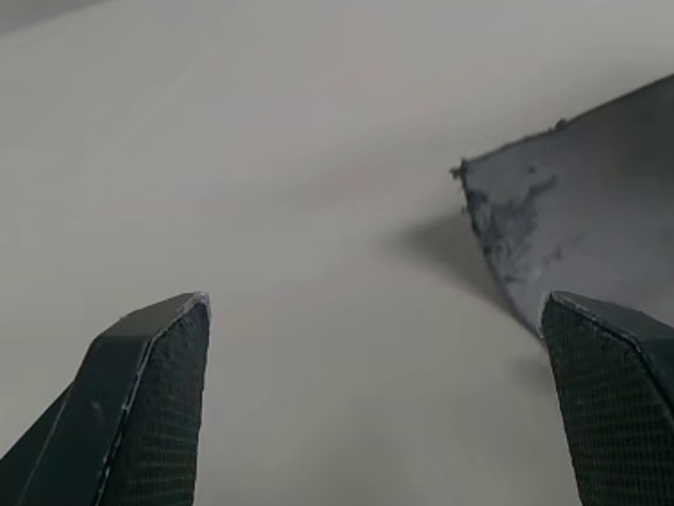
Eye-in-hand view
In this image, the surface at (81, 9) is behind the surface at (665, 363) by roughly 15 in.
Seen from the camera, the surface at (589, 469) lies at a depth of 4 in.
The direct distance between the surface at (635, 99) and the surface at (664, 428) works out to 6 in.
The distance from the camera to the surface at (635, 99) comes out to 8 in.
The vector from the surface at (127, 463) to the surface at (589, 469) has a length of 2 in.
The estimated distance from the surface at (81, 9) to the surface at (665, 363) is 19 in.
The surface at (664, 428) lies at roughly 3 in from the camera.
